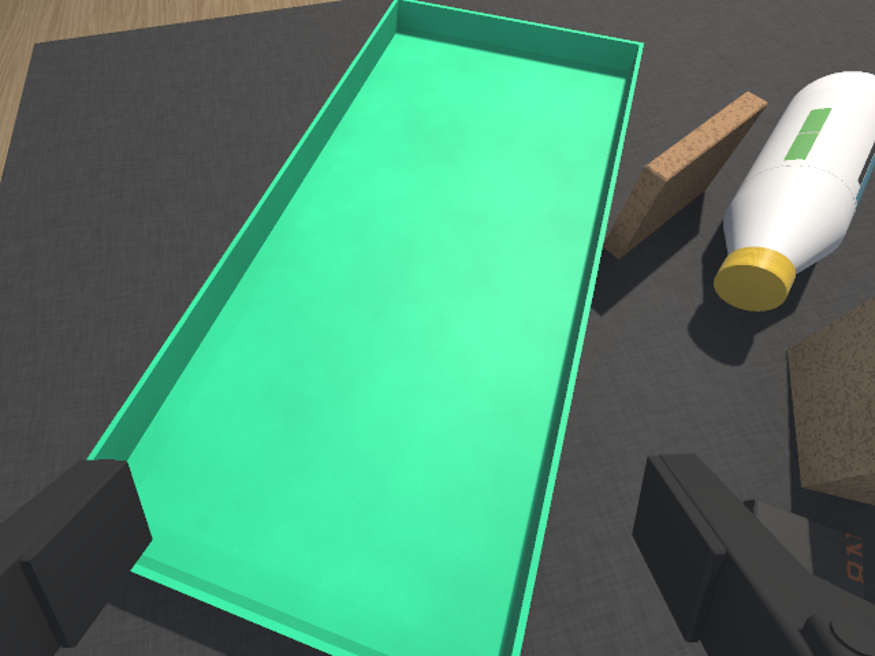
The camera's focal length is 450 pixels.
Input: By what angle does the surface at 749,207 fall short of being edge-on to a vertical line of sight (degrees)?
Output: 27°.
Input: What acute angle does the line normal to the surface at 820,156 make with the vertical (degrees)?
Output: 11°.
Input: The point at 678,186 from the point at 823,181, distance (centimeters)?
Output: 6.3 cm.
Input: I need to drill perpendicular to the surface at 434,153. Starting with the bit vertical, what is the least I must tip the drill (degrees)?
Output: 0°.
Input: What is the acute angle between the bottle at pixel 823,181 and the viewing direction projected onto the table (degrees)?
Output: 37°.
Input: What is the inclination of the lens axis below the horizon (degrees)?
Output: 63°.
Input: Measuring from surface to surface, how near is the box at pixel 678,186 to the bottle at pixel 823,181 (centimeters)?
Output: 1.3 cm.
